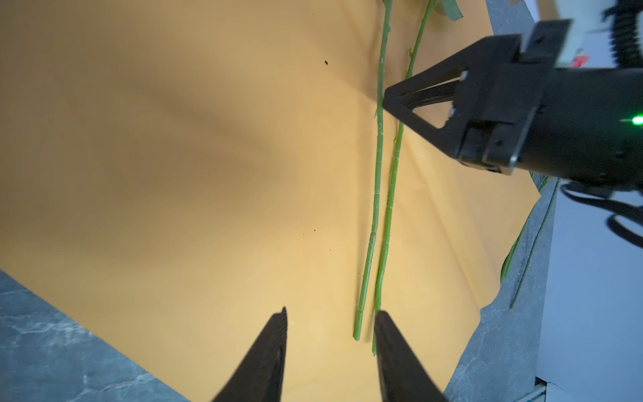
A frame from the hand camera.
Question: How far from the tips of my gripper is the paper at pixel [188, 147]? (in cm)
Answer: 13.3 cm

